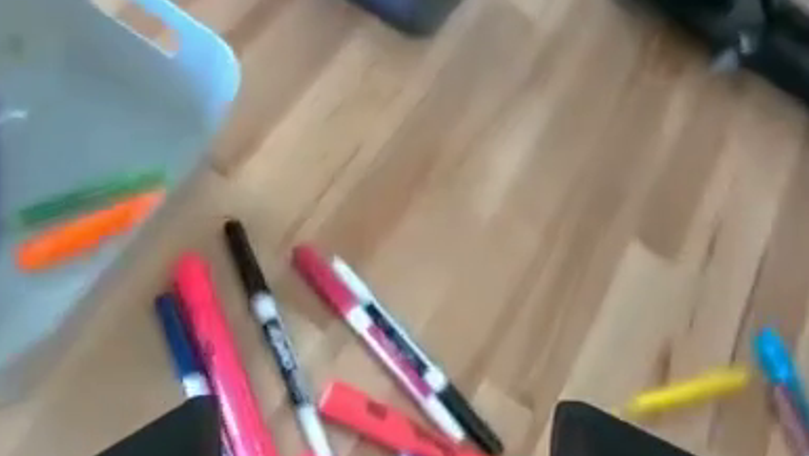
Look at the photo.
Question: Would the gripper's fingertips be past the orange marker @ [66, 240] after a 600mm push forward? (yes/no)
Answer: yes

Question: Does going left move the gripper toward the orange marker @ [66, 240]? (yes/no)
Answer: yes

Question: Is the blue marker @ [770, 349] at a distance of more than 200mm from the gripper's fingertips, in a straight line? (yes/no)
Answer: yes

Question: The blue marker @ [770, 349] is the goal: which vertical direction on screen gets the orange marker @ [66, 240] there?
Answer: down

